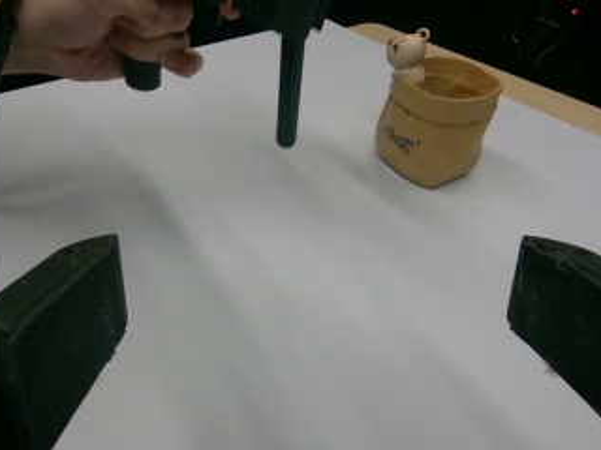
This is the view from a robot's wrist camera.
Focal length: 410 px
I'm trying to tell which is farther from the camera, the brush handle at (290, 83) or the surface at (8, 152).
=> The surface at (8, 152).
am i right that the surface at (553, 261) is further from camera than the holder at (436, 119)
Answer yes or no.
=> No.
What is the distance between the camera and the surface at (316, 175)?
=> 34.0 centimeters.
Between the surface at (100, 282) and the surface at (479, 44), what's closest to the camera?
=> The surface at (100, 282).
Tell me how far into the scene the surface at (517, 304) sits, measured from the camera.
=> 9.1 centimeters.
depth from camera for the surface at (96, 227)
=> 29.1 centimeters.
